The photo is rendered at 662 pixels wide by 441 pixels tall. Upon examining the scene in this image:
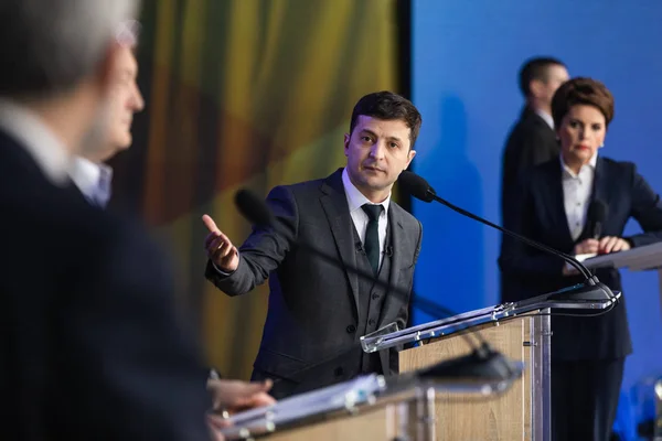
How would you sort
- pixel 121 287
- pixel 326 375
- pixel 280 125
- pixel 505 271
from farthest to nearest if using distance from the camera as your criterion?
1. pixel 280 125
2. pixel 505 271
3. pixel 326 375
4. pixel 121 287

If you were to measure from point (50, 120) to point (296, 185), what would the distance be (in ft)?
15.1

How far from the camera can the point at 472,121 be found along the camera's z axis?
10.3m

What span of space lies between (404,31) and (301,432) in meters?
6.92

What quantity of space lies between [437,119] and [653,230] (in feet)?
6.34

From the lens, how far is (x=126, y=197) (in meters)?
9.16

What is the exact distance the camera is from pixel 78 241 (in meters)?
1.87

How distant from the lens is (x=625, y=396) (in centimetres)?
1020

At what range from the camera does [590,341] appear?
793 centimetres

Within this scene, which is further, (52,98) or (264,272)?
(264,272)

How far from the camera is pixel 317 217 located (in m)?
6.50

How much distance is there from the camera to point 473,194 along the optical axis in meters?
10.2

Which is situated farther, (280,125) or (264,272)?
(280,125)

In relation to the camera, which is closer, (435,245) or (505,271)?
(505,271)

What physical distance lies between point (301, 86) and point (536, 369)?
4.39m

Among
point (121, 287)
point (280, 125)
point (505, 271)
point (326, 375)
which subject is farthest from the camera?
point (280, 125)

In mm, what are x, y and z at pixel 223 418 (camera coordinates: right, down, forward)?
(-182, 334, 3189)

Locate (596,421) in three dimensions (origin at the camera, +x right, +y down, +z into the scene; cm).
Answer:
(112, 85, 795)

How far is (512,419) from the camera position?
5516mm

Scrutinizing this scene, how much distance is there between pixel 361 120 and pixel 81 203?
4.80 metres

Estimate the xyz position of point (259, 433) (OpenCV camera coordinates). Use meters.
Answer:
(-0.11, 0.33, 2.94)

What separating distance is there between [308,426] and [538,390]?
2670 millimetres

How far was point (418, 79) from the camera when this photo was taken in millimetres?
10078
